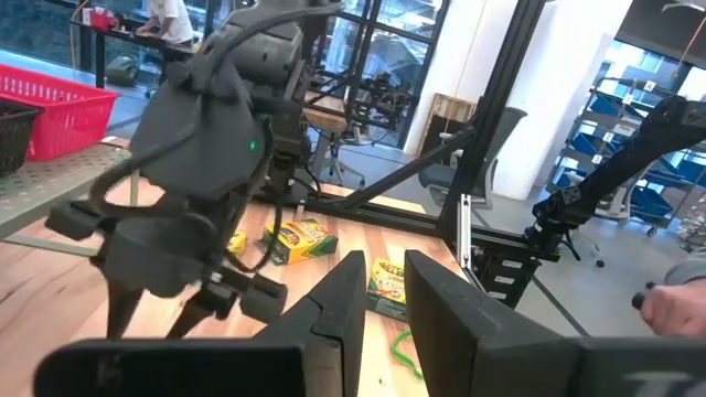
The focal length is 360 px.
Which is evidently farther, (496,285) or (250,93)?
(496,285)

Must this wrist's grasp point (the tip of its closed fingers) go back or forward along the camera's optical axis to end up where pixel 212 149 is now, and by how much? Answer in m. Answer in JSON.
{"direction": "forward", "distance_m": 0.092}

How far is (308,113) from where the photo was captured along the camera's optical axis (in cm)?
184.3

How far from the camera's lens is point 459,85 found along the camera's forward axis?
13.901 ft

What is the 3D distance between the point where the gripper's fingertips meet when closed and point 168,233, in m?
0.163

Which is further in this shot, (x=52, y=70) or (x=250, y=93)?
(x=52, y=70)

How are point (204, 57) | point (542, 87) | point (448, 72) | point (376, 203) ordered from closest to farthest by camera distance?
point (204, 57) → point (376, 203) → point (542, 87) → point (448, 72)

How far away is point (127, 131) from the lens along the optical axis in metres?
3.145

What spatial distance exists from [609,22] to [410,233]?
4.081 metres

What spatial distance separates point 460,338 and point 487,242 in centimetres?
75.8

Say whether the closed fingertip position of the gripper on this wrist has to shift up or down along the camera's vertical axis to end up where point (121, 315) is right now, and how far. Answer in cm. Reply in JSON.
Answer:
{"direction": "down", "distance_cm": 6.9}

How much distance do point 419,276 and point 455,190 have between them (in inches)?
26.40

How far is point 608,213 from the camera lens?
10.787 feet

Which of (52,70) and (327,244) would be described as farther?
(52,70)

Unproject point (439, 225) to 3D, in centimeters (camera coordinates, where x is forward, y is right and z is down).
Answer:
(75.8, 17.8, 5.0)

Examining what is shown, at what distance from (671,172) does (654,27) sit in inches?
62.56

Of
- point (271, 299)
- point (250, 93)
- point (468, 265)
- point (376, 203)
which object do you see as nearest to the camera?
point (250, 93)

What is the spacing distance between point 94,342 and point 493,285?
85.6 centimetres

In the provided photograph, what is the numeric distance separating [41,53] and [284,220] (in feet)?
15.787

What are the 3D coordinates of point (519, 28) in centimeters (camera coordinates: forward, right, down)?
(63.2, 29.2, -31.0)

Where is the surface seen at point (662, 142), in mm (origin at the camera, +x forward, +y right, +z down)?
(591, 513, -99)

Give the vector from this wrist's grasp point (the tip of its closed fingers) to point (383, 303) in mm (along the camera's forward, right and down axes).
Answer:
(359, 26, 114)

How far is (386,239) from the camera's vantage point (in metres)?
0.686

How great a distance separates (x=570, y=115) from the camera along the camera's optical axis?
12.370 feet

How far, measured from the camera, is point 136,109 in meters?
3.694

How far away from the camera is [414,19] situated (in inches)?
157.28

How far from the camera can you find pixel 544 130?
3.801 meters
